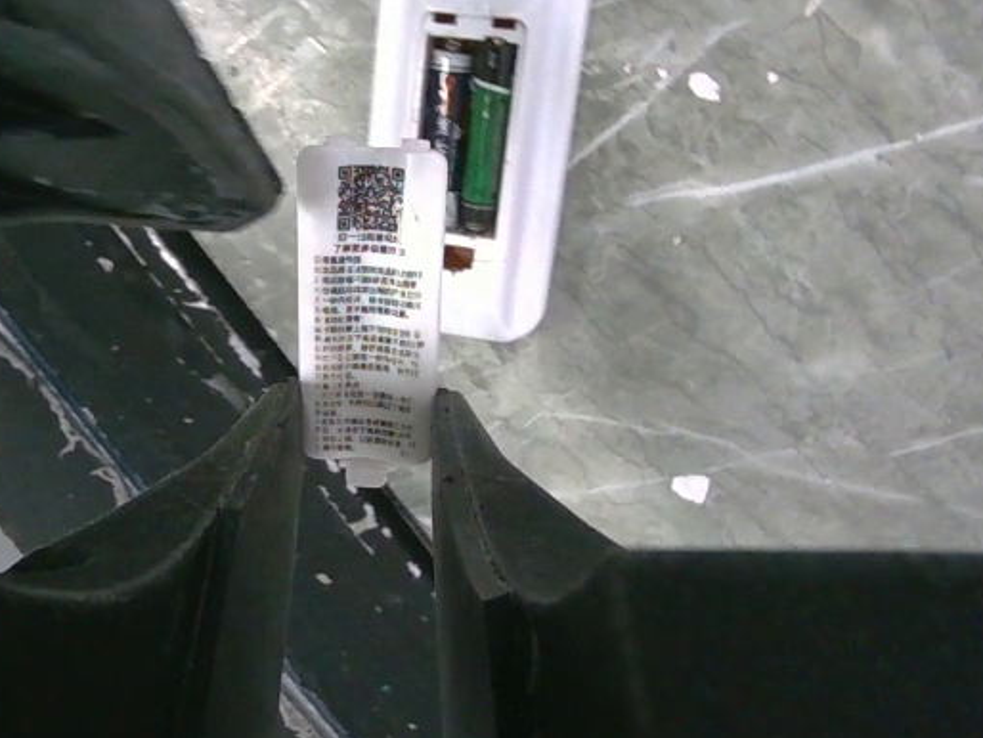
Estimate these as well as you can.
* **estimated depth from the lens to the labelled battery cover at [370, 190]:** 13.1 cm
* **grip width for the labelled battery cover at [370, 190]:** 2.3 cm
